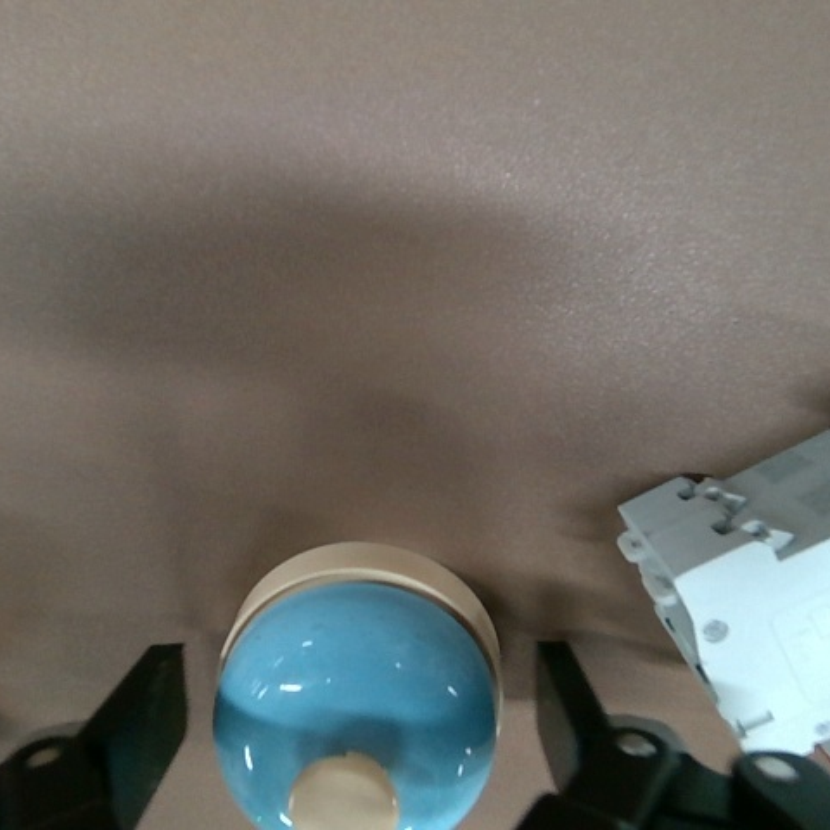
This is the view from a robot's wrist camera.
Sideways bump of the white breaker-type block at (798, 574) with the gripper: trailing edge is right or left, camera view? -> left
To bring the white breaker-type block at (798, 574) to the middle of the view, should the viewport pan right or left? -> right
